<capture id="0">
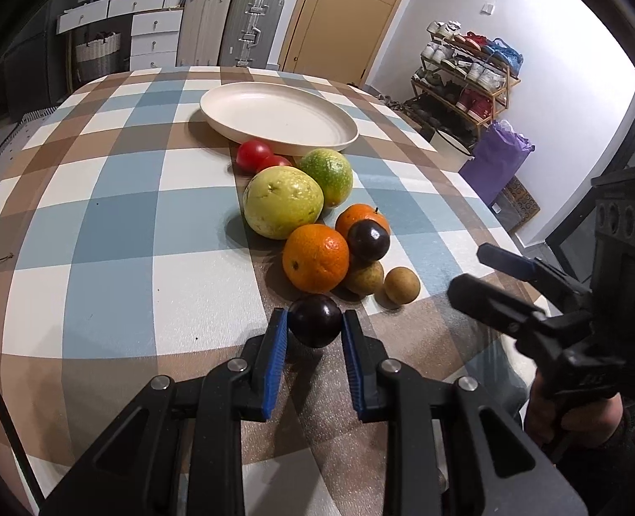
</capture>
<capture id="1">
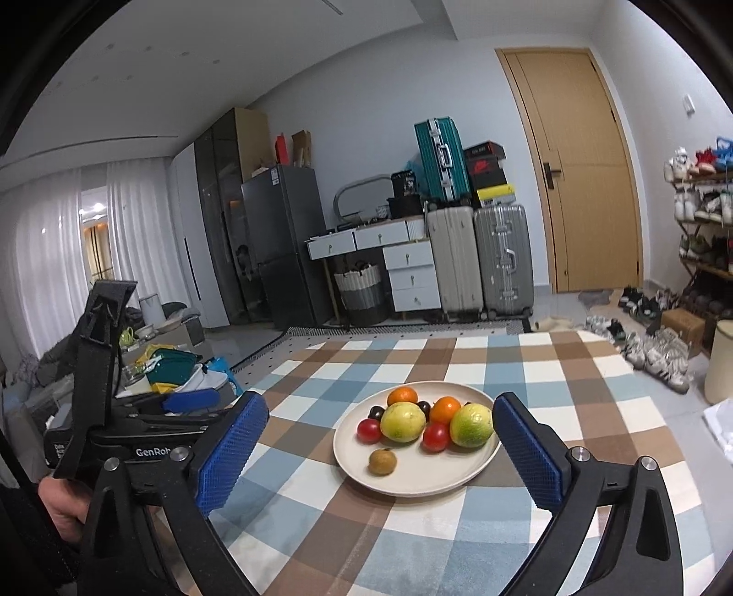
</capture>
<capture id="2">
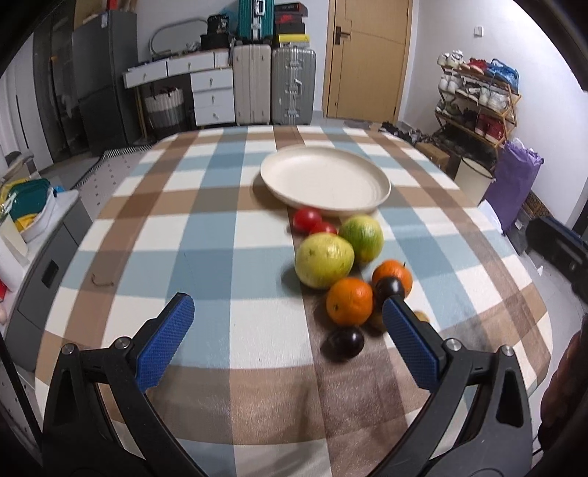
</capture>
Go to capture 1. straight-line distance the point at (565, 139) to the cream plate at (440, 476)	98 inches
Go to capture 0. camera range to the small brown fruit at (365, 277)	7 inches
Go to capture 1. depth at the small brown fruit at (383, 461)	11 inches
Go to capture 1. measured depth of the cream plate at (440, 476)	10 inches
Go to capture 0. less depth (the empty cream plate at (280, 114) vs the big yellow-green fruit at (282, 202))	the big yellow-green fruit
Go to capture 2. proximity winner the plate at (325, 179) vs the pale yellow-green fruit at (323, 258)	the pale yellow-green fruit
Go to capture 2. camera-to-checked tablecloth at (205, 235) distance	12 inches
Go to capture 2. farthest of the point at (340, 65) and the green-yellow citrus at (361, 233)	the point at (340, 65)
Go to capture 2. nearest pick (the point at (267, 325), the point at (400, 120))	the point at (267, 325)
